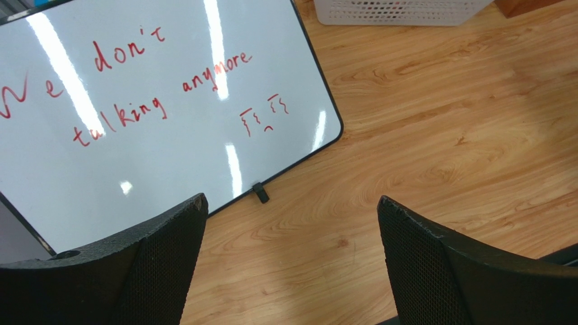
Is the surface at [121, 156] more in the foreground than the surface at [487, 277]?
No
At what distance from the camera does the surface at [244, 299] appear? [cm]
About 40.9 cm
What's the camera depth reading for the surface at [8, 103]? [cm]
About 31.1 cm
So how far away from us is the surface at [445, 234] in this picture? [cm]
About 9.5 cm
